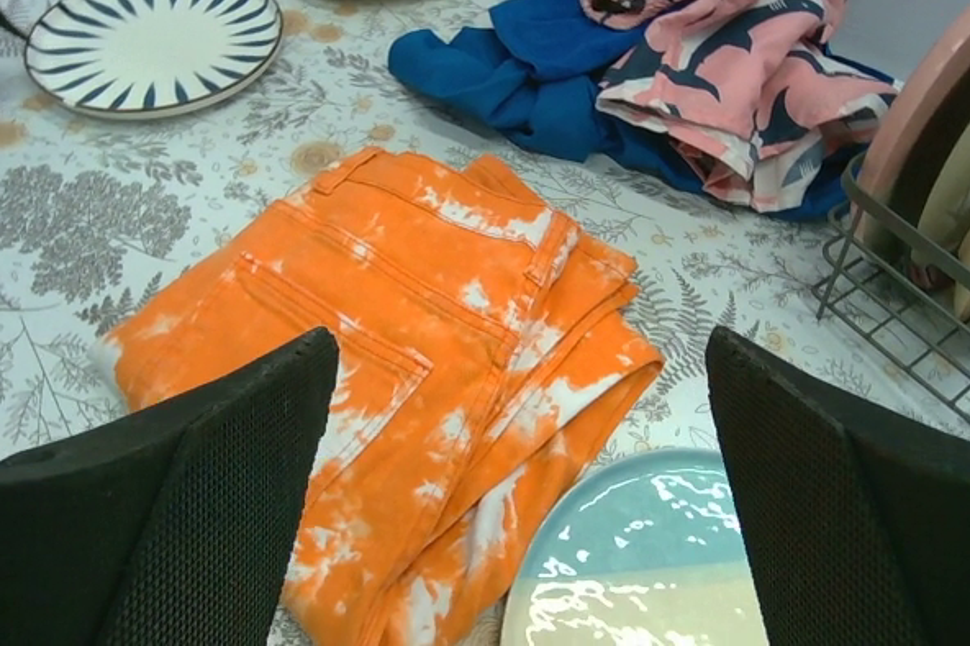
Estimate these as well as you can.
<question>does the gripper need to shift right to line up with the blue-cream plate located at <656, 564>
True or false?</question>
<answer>True.</answer>
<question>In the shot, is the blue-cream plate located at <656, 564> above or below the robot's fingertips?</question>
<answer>Below.</answer>
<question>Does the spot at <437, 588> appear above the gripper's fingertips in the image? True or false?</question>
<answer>False.</answer>
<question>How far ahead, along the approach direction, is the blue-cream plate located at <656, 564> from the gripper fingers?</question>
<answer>1.3cm.</answer>
